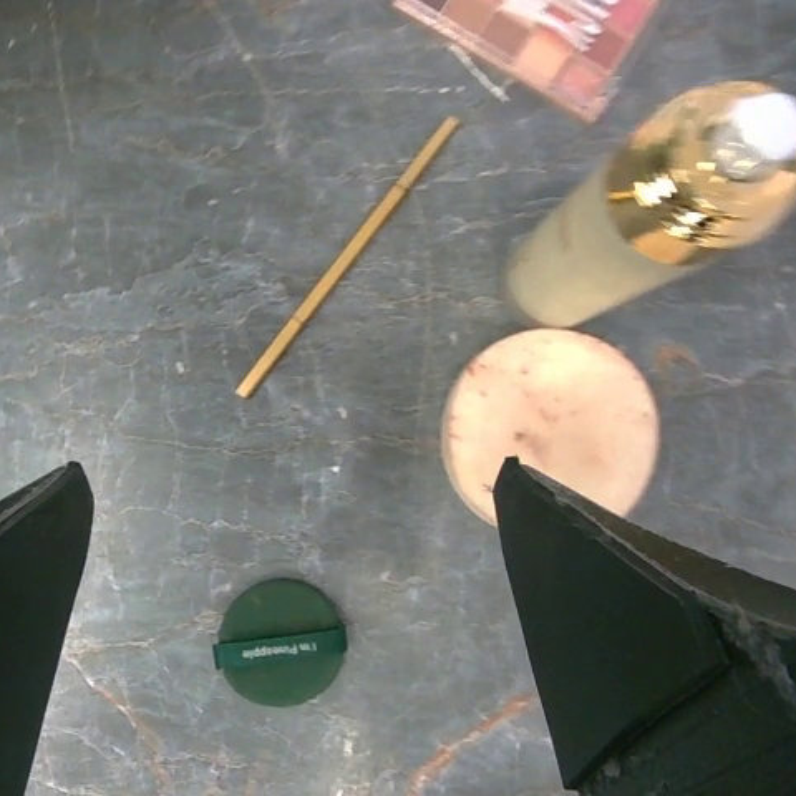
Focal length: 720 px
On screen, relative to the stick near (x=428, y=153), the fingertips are lower.
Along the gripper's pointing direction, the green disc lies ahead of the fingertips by 24 millimetres.
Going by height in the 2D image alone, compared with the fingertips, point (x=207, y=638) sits lower.
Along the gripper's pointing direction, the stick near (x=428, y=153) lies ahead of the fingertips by 198 millimetres.
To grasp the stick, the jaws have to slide right.
